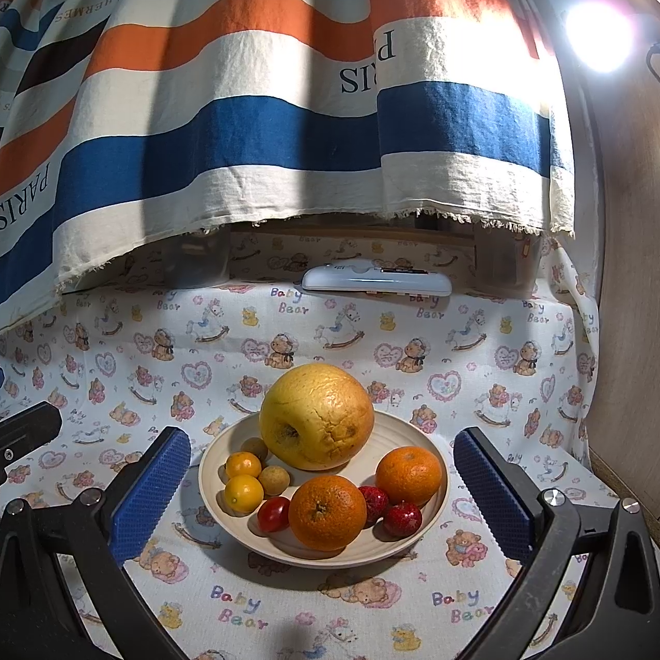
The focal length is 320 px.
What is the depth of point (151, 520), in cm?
6.8
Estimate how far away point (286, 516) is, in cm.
18.6
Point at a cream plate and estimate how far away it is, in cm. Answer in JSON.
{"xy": [219, 487], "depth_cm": 21.8}
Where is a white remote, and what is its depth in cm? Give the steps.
Position in the image: (377, 282)
Edges: (303, 273), (450, 280)
Span in the image = √((450 − 303)² + (280 − 273)²) = 147 px
True span ≈ 13.8 cm
Depth = focal length × true span ÷ span in the image = 320 × 13.8 ÷ 147 = 30.0 cm
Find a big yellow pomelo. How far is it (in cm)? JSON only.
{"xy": [317, 417], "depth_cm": 21.8}
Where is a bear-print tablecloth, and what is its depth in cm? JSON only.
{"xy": [116, 360], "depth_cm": 32.3}
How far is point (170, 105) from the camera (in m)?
0.22
